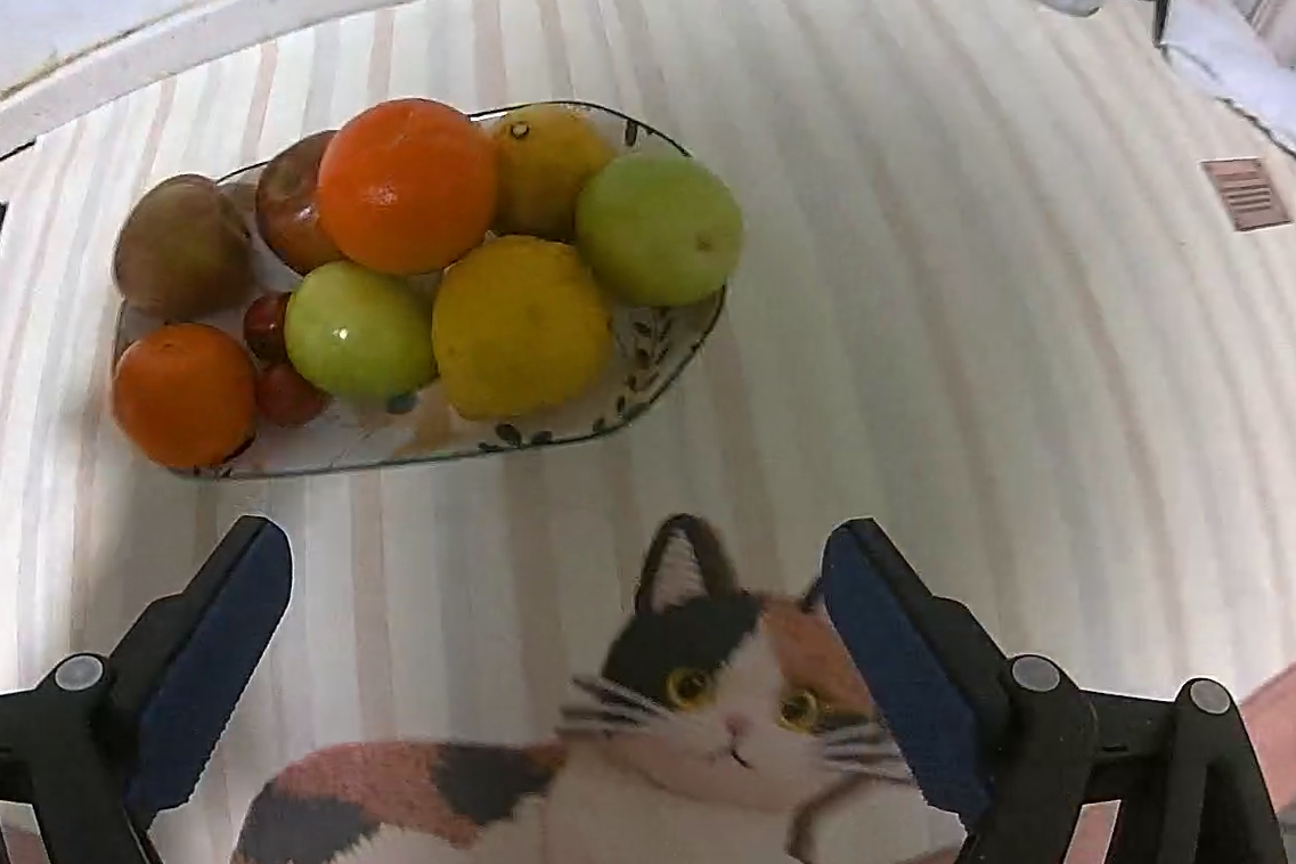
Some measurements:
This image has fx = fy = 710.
Q1. what is distance of the orange at [409, 174] to the camera
Give it in centimetres. Number only.
A1. 22.4

Q2. what is distance of the large lemon at [516, 314] to the camera
Give it in centimetres. Number only.
A2. 22.7

Q3. what is distance of the striped cloth at [1131, 428] to the camera
Give it in centimetres. Number only.
A3. 22.9

Q4. what is distance of the oval plate at [657, 340] to the camera
Give it in centimetres. Number only.
A4. 26.8

Q5. Set the gripper width for the orange at [409, 174]: how wide is it, in centimetres? Number only.
A5. 6.2

Q6. What's the minimum gripper opening that fits around the large lemon at [516, 314], in centimetres? Number only.
A6. 5.9

